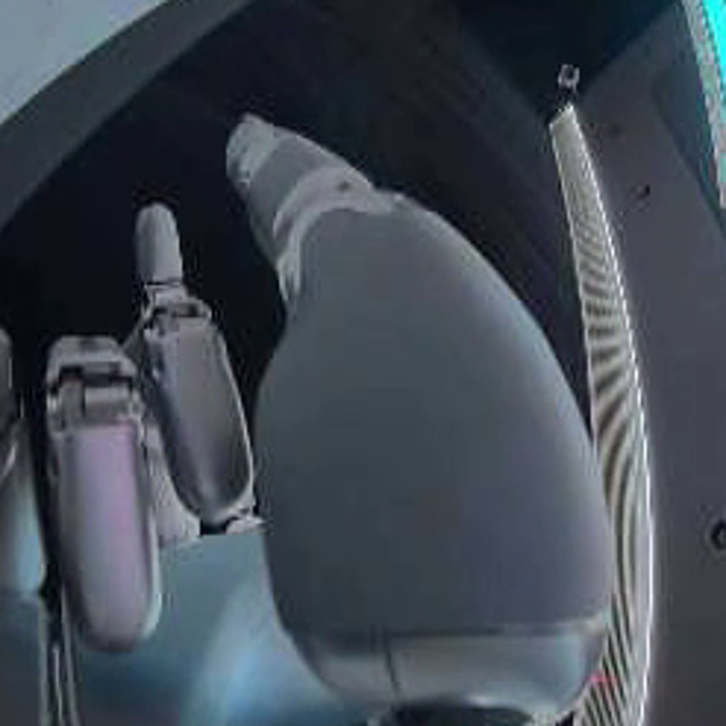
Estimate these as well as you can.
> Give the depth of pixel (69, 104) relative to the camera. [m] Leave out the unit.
0.218
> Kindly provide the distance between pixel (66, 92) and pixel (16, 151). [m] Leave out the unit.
0.053
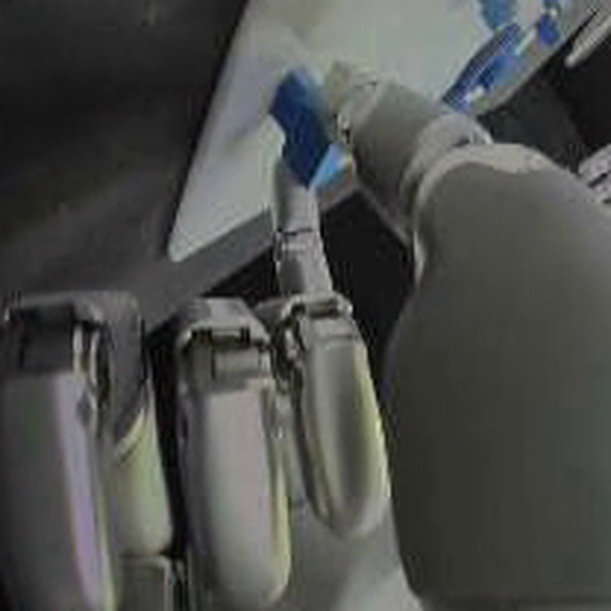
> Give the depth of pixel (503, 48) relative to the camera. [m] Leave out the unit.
0.228
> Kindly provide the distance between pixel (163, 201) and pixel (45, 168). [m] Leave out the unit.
0.058
